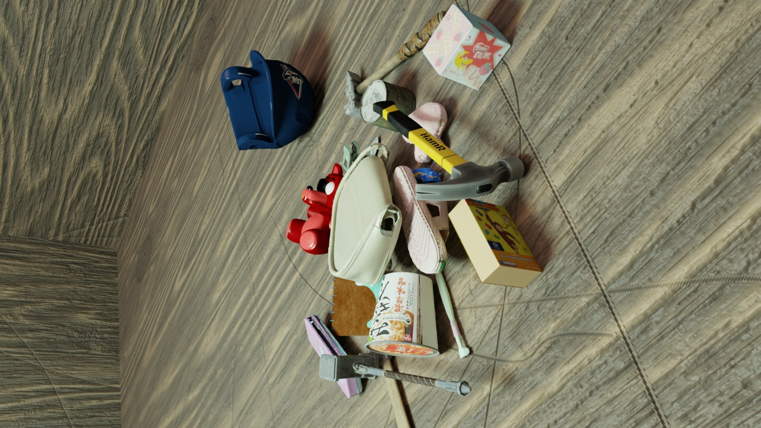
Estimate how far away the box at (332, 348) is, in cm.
112.9
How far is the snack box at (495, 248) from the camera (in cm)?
79.5
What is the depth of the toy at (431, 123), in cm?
99.9
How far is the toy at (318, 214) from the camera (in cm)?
114.9
